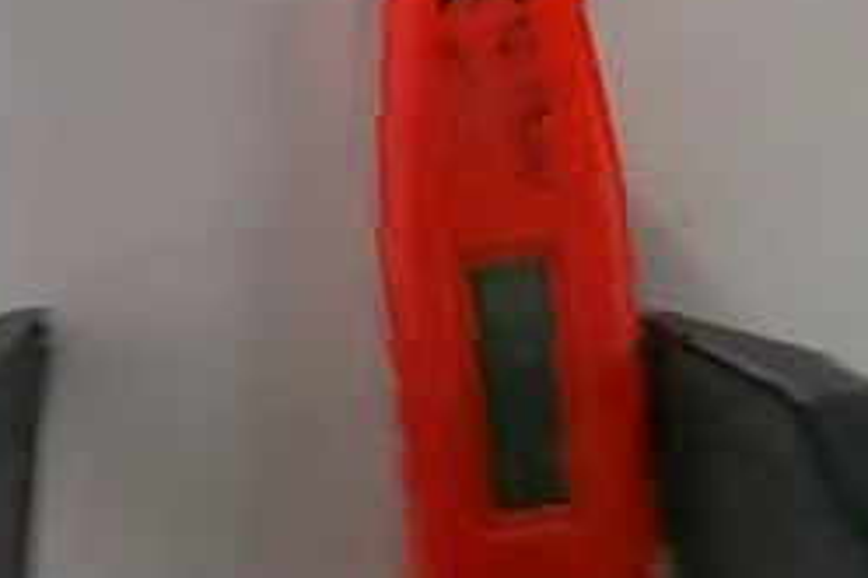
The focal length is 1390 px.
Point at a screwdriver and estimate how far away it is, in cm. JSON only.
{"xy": [533, 530], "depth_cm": 9.3}
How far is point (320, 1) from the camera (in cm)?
9.7
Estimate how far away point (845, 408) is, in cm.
8.3
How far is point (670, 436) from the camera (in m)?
0.094
